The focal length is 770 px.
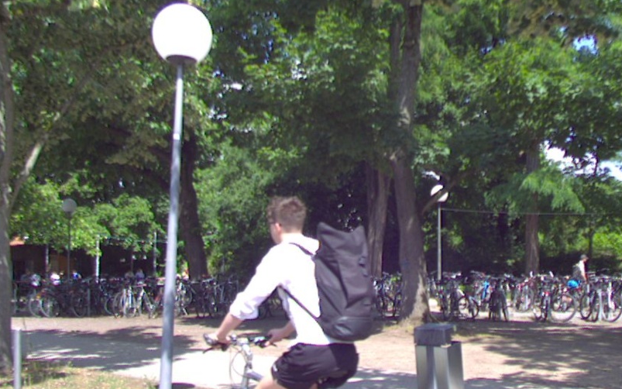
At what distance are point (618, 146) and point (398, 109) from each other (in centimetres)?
429

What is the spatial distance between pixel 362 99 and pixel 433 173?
2.50 meters

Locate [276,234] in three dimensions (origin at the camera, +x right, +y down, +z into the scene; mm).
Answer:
(-1706, 1995, 39532)

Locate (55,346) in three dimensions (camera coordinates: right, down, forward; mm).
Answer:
(-5054, 2945, 15352)

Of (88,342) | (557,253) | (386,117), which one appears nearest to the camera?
(386,117)

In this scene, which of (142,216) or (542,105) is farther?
(142,216)

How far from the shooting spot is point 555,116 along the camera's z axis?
1259 centimetres

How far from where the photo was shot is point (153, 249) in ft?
145

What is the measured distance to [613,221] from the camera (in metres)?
32.9

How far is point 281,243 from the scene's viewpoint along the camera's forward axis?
3931 centimetres

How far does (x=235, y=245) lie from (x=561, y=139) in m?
21.7

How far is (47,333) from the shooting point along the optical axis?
60.6ft

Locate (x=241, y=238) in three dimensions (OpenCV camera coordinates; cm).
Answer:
(-317, 197, 3551)

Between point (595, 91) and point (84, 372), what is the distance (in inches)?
349

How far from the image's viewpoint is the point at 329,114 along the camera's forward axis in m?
13.1

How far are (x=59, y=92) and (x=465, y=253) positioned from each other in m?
29.3

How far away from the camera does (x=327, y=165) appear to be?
14584 millimetres

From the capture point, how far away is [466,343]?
1401 cm

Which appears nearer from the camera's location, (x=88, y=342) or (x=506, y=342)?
(x=506, y=342)

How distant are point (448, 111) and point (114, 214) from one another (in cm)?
2063

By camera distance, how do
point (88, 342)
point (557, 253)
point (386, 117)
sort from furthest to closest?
point (557, 253) > point (88, 342) > point (386, 117)

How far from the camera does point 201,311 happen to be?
2042 centimetres
